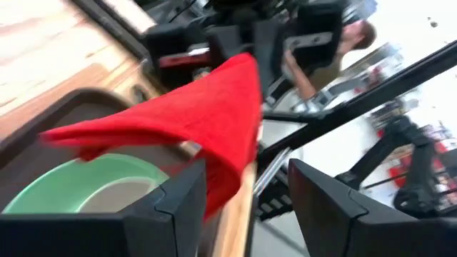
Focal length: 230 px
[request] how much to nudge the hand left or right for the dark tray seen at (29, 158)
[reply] Left by 290 mm
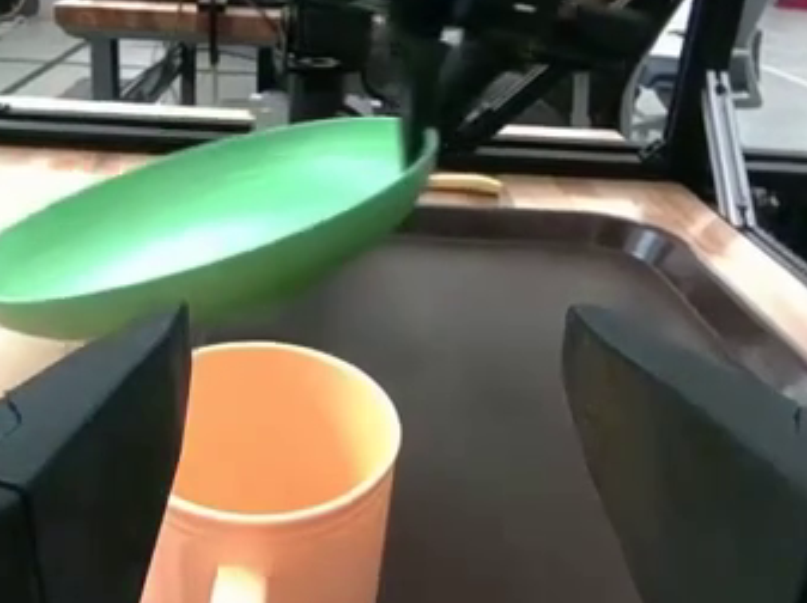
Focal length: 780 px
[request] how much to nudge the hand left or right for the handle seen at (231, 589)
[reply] Left by 34 mm
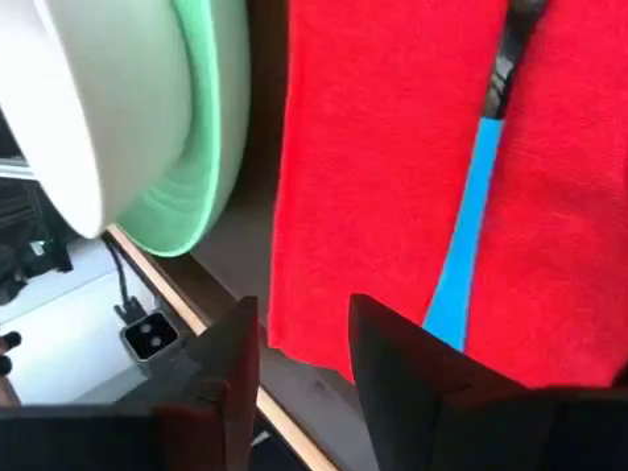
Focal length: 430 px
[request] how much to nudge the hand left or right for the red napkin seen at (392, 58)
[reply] Right by 26 mm
